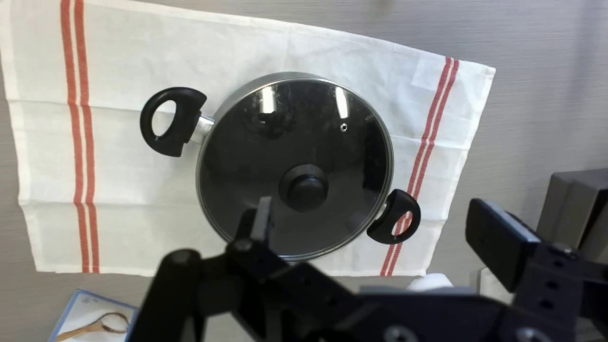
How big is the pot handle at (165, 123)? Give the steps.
Real size ≈ 7.7 cm
Edges: (153, 149), (184, 87)
Size in the image = sqrt((184 - 153)^2 + (149 - 87)^2) = 69 px
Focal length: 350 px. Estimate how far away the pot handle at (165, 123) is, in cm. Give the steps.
Distance from the camera = focal length * real size / size in the image = 350 * 7.7 / 69 = 39.1 cm
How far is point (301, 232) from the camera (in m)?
0.469
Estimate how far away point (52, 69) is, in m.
0.437
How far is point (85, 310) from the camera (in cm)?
54.2
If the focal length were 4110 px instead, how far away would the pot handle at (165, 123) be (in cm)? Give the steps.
Distance from the camera = focal length * real size / size in the image = 4110 * 7.7 / 69 = 458.7 cm
